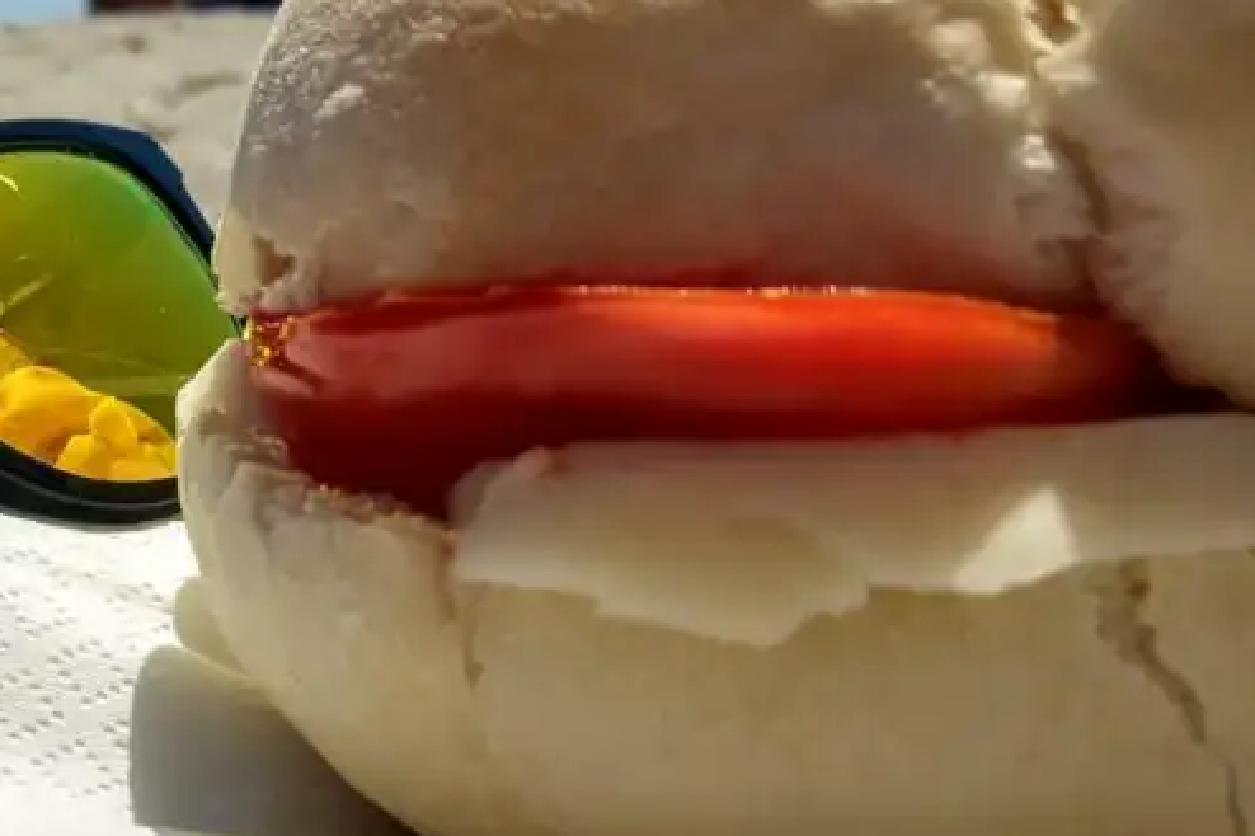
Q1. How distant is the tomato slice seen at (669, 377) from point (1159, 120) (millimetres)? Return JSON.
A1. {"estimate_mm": 39}

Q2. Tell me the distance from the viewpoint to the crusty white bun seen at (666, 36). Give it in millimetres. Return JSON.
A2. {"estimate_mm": 237}

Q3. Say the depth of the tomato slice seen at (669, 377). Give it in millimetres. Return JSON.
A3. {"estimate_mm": 234}

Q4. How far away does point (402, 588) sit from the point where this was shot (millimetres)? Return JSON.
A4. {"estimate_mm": 244}

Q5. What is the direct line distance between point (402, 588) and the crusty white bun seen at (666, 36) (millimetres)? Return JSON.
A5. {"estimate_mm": 45}

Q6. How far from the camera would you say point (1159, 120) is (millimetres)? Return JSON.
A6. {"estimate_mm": 232}

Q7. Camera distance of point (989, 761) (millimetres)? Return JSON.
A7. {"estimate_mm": 231}

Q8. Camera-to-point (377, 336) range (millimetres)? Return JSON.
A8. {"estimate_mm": 246}

